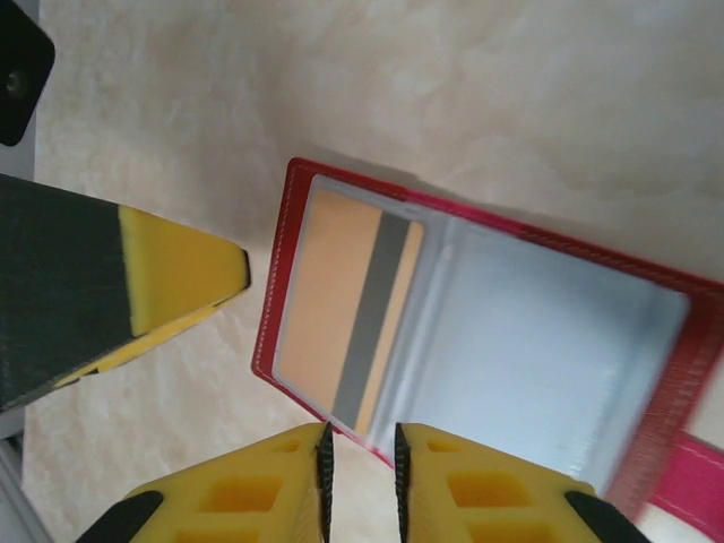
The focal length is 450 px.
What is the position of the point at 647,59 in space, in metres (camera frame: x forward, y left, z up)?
(0.118, -0.077, 0.058)

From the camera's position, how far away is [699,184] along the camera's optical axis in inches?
4.45

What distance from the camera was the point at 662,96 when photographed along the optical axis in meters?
0.117

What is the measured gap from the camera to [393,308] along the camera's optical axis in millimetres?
164

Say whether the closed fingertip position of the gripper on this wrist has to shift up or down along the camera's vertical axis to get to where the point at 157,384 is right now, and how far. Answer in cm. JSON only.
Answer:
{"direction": "down", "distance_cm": 3.4}

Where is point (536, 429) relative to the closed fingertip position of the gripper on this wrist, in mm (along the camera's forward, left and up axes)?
(40, -52, -11)

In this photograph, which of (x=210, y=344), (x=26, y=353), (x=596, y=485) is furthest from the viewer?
(x=210, y=344)

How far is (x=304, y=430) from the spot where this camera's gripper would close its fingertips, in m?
0.015

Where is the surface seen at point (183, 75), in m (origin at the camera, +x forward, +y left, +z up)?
(0.250, 0.101, 0.114)

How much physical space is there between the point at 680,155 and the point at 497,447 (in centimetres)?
9.8

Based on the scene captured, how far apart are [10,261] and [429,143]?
13.0 cm

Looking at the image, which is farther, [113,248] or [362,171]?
[362,171]

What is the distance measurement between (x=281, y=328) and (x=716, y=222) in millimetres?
160

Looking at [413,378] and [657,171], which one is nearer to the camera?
[657,171]

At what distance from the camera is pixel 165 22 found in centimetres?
26.0

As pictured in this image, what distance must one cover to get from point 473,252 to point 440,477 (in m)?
0.094

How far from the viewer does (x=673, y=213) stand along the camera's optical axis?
0.117 m

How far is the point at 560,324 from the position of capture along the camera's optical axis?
13.2 centimetres

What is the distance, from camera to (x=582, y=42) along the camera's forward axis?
128 millimetres

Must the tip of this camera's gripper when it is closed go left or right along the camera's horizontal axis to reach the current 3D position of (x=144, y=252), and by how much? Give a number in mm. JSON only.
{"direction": "left", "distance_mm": 59}

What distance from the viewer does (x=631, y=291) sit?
0.405ft

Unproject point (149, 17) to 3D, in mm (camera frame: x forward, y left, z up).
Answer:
(270, 130, 159)

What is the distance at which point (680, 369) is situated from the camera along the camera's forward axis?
0.384ft

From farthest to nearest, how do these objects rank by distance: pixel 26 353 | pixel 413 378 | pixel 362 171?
pixel 362 171, pixel 413 378, pixel 26 353

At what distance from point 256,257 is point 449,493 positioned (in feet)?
0.572

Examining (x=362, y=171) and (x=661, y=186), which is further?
(x=362, y=171)

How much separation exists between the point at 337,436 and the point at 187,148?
0.178 m
